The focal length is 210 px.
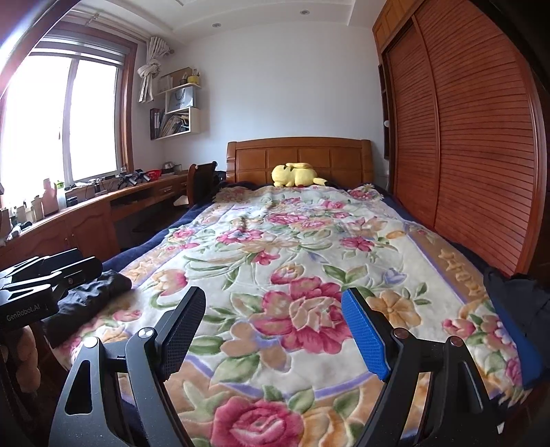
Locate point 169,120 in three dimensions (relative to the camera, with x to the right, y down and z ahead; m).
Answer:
(-1.144, -1.247, 1.906)

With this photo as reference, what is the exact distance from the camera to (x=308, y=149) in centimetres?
187.4

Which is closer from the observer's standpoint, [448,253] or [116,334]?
[116,334]

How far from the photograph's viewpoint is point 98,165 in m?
1.413

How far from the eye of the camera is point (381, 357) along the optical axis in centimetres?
6.4

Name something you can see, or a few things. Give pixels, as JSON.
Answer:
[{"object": "dark blue cloth", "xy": [516, 309]}]

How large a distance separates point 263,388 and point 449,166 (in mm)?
1037

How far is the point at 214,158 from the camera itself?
2.165m

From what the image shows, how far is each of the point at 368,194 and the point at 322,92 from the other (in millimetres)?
1131

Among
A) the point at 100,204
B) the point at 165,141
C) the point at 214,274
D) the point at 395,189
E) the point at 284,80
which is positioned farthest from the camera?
the point at 165,141

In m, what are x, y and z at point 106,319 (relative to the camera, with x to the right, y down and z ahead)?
(-0.290, 0.144, 0.264)

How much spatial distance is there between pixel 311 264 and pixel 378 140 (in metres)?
1.850

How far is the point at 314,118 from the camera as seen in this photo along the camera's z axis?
183.7 centimetres

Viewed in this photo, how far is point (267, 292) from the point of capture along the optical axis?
362 millimetres

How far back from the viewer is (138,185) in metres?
1.496

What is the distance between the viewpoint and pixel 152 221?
1.486 metres

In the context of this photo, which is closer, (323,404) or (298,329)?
(323,404)

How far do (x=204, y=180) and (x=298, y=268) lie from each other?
4.793 feet
